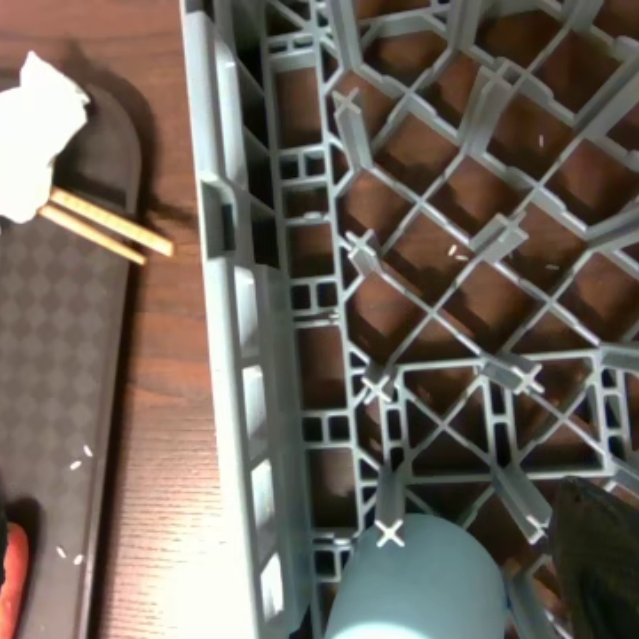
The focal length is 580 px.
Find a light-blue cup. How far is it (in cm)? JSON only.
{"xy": [423, 588], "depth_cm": 21.0}
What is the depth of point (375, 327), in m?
0.295
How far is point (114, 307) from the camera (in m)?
0.327
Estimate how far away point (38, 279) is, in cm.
33.7
